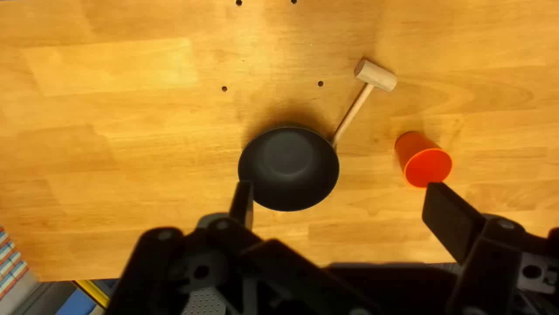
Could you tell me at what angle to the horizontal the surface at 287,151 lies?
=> 0°
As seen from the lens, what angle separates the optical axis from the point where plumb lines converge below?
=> 31°
